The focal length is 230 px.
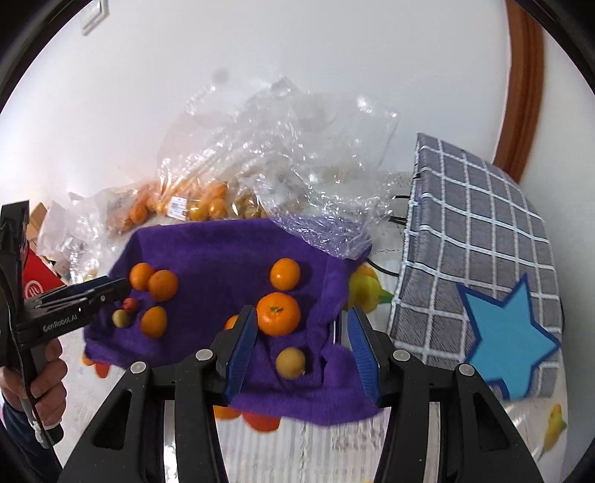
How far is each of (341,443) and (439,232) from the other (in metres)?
0.23

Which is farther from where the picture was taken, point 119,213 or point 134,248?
point 119,213

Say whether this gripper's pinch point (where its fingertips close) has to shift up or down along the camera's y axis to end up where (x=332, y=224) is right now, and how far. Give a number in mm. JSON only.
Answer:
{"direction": "up", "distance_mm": 68}

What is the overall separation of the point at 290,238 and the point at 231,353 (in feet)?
0.66

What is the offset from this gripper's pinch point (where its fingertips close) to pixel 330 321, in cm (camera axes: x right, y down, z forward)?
(2.5, 2.7, 7.4)

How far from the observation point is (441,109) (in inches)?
11.60

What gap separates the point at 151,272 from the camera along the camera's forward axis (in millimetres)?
273

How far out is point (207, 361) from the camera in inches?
2.76

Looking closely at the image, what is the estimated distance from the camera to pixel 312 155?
0.848 ft

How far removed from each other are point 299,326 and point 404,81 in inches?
15.79

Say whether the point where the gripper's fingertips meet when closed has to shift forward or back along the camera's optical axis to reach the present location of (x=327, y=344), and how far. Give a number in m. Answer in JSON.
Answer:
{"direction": "forward", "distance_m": 0.066}

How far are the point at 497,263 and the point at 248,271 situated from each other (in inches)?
11.97

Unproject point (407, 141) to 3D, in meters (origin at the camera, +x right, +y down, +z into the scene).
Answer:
(0.196, -0.208, 0.356)

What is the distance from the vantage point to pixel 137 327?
0.24 m

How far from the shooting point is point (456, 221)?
0.739 ft

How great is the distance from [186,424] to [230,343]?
1.65 inches

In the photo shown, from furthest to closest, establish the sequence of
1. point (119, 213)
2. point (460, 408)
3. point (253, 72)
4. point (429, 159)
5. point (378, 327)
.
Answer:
point (119, 213), point (253, 72), point (429, 159), point (378, 327), point (460, 408)

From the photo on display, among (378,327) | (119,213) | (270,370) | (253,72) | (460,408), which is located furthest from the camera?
(119,213)

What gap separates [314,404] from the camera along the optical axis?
0.478 feet

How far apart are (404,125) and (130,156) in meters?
0.58

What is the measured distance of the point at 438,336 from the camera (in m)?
0.18

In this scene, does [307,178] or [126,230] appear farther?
[126,230]

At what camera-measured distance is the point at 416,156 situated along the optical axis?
273 millimetres

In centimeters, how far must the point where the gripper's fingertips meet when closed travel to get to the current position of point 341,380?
7.4

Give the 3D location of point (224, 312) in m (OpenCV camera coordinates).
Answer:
(-0.087, 0.066, 0.241)

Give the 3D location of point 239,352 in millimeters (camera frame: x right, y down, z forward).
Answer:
(-24, 38, 80)

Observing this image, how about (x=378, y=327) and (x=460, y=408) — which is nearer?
(x=460, y=408)
